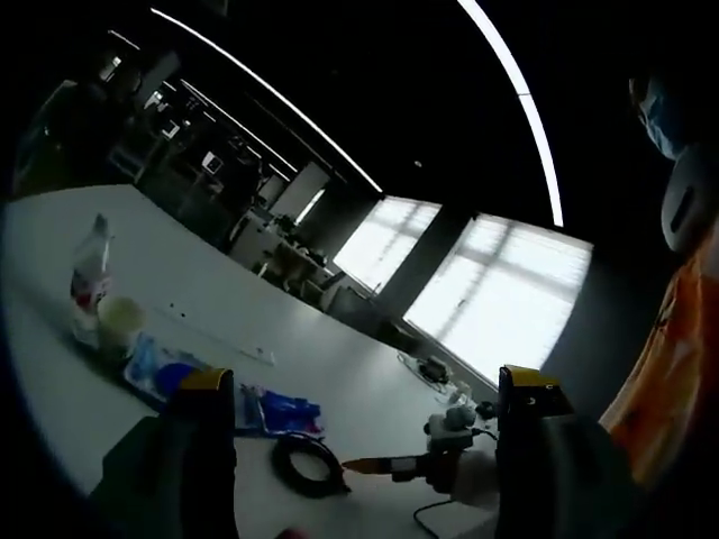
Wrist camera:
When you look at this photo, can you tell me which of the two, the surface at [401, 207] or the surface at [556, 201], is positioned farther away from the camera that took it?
surface at [401, 207]
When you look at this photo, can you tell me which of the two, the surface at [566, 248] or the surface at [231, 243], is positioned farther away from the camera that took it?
surface at [231, 243]
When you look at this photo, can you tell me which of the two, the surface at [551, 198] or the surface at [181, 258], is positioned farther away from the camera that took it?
surface at [551, 198]
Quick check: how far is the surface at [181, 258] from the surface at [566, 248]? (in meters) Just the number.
3.09
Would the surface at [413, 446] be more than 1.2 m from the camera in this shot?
No
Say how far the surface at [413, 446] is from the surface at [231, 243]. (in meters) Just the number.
3.03
